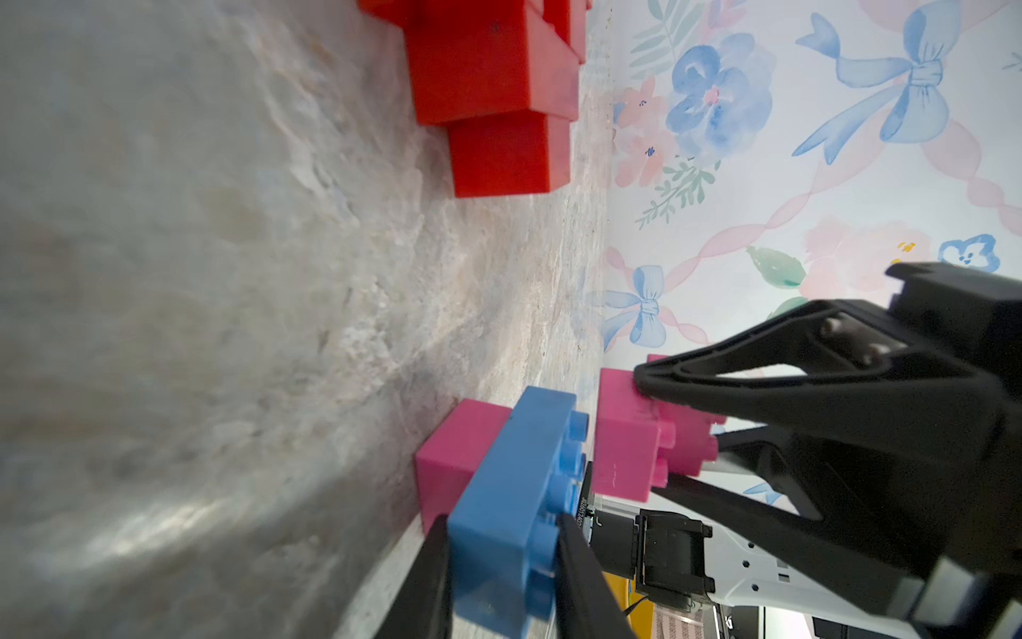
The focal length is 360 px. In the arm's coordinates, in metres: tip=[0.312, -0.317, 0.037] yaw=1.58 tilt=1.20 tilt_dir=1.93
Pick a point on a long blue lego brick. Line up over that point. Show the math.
Long blue lego brick: at (514, 487)
Where the gripper would land: (438, 508)
Offset right in the image ~ -0.004 m
Offset up in the image ~ 0.014 m
Image right, in the arm's axes = (cos(yaw), sin(yaw)) = (cos(1.58), sin(1.58)) = (-0.009, 1.000)
Image up, in the arm's axes = (-sin(yaw), cos(yaw)) = (-1.000, -0.009)
Move = offset right * image right + offset up * image up = -0.004 * (-0.009, 1.000) + 0.014 * (-1.000, -0.009) = (-0.014, -0.004) m
New position = tip + move = (0.312, -0.317) + (-0.014, -0.004) = (0.298, -0.321) m
Distance to move = sqrt((-0.014)**2 + (-0.004)**2) = 0.015 m
Already lined up (within 0.02 m)? 0.015 < 0.02, so yes
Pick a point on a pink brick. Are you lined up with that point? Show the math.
Pink brick: at (456, 454)
Where the gripper would land: (438, 508)
Offset right in the image ~ 0.002 m
Offset up in the image ~ 0.016 m
Image right, in the arm's axes = (cos(yaw), sin(yaw)) = (cos(1.58), sin(1.58)) = (-0.009, 1.000)
Image up, in the arm's axes = (-sin(yaw), cos(yaw)) = (-1.000, -0.009)
Move = offset right * image right + offset up * image up = 0.002 * (-0.009, 1.000) + 0.016 * (-1.000, -0.009) = (-0.016, 0.002) m
New position = tip + move = (0.312, -0.317) + (-0.016, 0.002) = (0.296, -0.315) m
Distance to move = sqrt((-0.016)**2 + 0.002**2) = 0.016 m
Lined up (within 0.02 m)? 0.016 < 0.02, so yes
